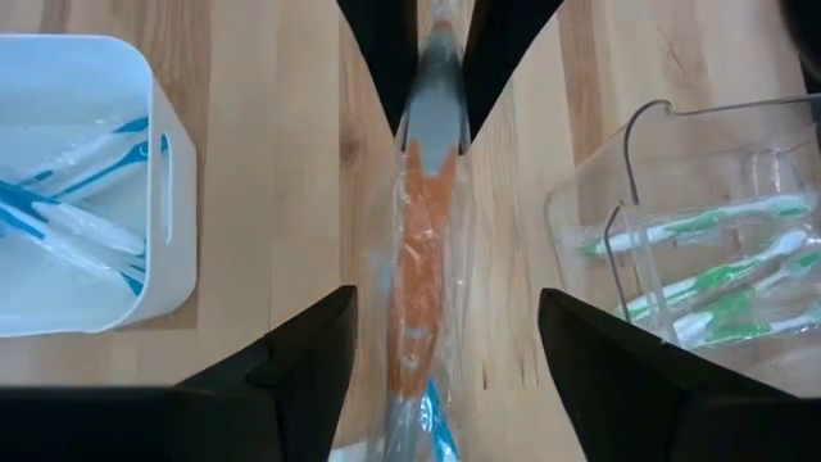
Q1. Does aligning the hand with the toothbrush at (788, 205) involve moving right? Reply YES or NO.
A1. YES.

Q2. How far forward of the tool tip is the toothbrush at (788, 205), along the tool axis (centimetres)? Just the number.
A2. 22.3

